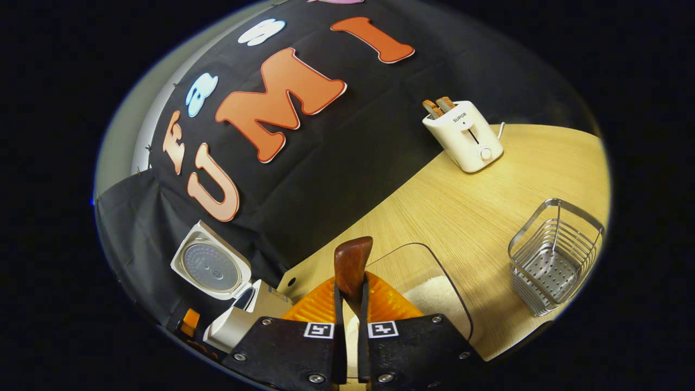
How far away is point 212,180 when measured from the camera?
559mm

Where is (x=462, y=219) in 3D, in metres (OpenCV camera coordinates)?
(0.229, 0.045, 0.295)

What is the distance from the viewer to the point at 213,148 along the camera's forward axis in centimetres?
49.2

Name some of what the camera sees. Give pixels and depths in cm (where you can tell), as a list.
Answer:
- pale wooden bench [488,190]: 28.2 cm
- steel wire chopstick holder [554,254]
- dark wooden spoon [352,266]: 10.6 cm
- clear plastic rice container [434,293]

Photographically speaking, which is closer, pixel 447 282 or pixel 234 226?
pixel 447 282

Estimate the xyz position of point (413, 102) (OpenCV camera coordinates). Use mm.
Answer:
(215, -365, 461)

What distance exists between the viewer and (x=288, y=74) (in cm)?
38.9

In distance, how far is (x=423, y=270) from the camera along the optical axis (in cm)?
27.1

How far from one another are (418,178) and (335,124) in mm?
349

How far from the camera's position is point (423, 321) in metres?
0.060

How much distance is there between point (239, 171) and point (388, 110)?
22.56 inches

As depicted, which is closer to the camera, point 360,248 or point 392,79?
point 360,248

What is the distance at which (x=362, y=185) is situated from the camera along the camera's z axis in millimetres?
599

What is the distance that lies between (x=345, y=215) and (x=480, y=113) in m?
0.581

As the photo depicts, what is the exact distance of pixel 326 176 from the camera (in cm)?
57.5

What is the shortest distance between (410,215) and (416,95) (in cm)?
44.4

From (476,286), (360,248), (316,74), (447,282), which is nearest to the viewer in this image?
(360,248)

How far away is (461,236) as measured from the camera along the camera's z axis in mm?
267
